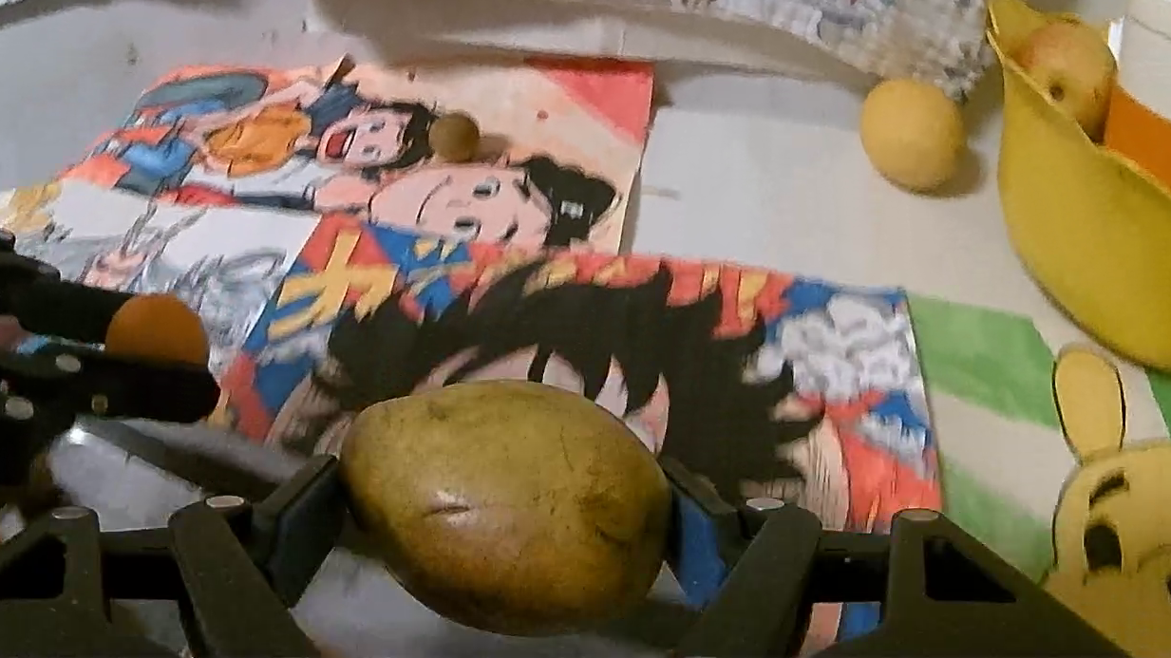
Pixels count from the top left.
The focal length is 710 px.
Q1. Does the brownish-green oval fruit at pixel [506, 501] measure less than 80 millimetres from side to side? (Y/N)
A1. Y

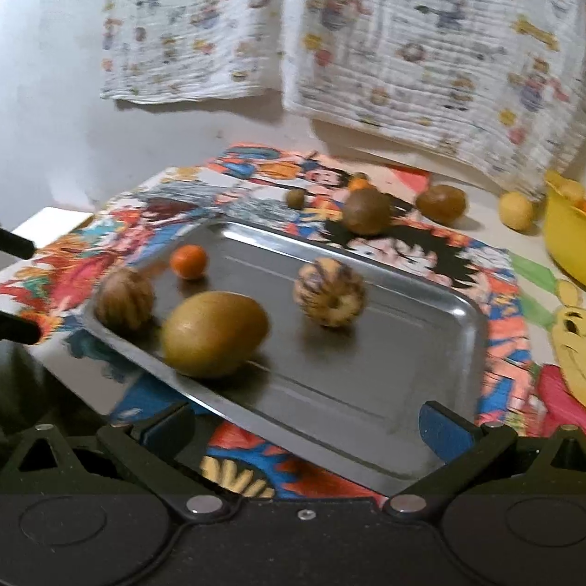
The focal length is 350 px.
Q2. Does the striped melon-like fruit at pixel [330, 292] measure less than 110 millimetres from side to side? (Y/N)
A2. Y

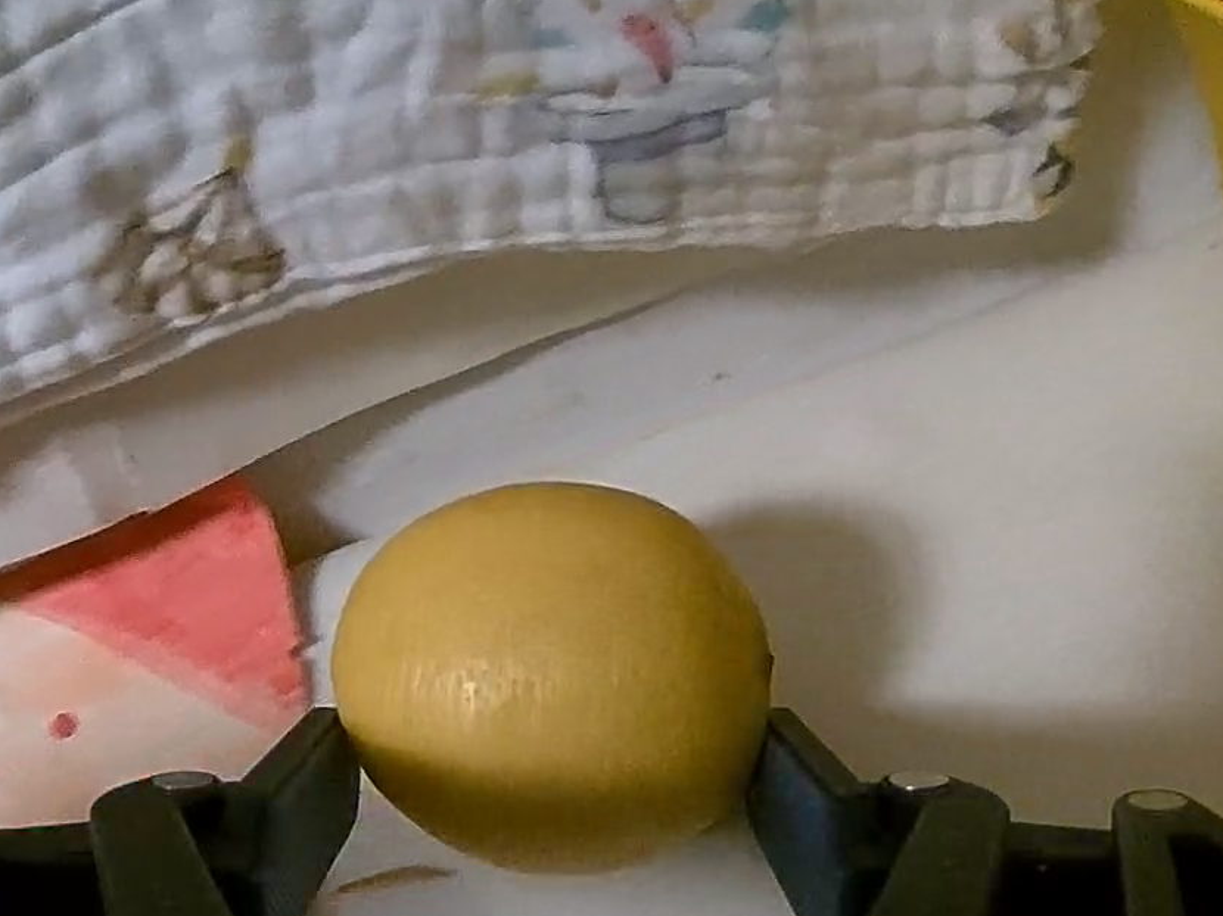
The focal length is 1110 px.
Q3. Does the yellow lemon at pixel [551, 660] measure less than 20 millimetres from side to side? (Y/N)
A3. N

